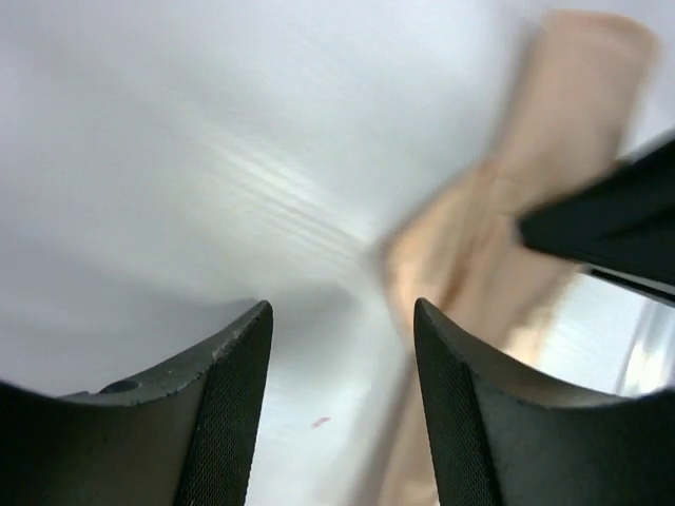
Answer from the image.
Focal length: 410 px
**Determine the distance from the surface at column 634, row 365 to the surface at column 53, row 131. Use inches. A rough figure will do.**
13in

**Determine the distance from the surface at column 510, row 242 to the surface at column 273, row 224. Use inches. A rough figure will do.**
4in

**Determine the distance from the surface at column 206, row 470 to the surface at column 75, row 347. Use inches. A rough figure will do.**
3in

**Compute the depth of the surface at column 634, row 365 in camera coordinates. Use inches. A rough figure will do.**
11in

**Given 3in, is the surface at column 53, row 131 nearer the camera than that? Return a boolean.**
false

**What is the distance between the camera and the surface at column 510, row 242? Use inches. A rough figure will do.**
8in

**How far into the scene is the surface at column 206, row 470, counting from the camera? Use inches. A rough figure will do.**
3in

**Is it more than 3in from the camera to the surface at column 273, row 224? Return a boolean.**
true

